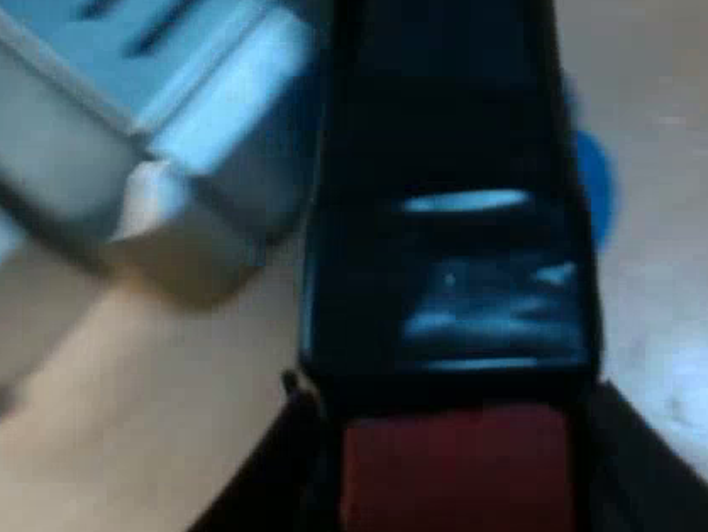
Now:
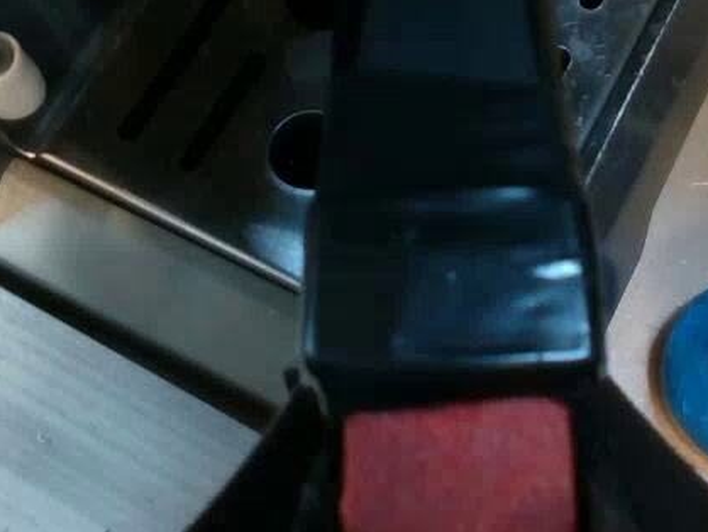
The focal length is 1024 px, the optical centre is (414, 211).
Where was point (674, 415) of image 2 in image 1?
hidden
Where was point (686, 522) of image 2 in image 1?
on the gripper
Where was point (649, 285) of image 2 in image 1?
hidden
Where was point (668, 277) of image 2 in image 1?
hidden
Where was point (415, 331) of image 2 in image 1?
moved
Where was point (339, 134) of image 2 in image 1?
moved
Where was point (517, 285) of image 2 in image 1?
moved
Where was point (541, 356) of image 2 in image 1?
moved
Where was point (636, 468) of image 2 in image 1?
on the gripper
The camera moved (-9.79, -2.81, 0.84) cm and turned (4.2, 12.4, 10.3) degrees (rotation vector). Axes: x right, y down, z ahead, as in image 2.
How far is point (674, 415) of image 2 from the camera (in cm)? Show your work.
Same point in image 1: hidden, so can't triangulate
Depth ≈ 25.8 cm
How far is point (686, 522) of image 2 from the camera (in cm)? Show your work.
Same point in image 1: it moves with the camera, so can't triangulate
Depth ≈ 8.1 cm
